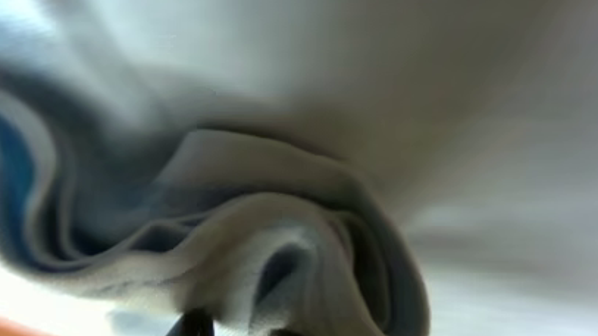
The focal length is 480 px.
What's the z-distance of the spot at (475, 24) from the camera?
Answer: 8.5 cm
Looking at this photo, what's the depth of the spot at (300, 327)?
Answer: 9.9 cm
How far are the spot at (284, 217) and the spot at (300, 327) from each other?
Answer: 2.4 cm
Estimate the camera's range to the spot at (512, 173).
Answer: 10.1 cm
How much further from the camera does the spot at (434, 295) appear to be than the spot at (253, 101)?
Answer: 2.8 cm
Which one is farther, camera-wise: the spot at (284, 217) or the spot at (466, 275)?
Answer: the spot at (466, 275)
